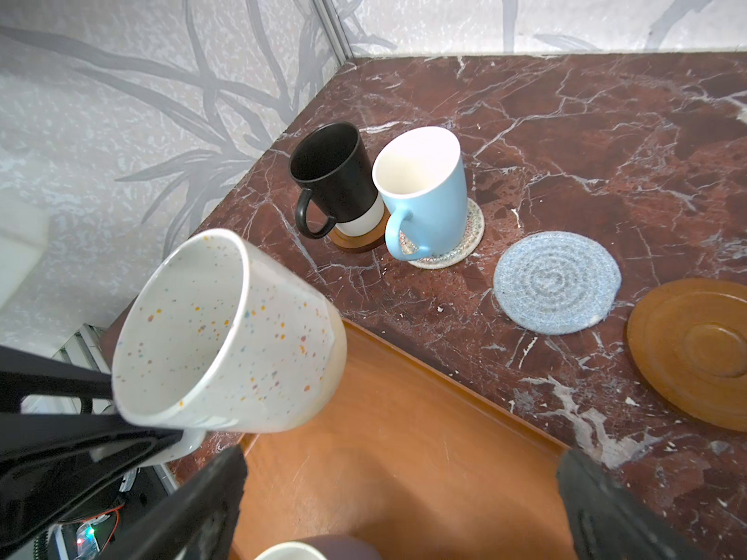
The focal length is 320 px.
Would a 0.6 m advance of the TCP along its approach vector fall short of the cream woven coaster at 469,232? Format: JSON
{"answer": false}
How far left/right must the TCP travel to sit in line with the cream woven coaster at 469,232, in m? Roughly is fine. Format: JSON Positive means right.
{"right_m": 0.09}
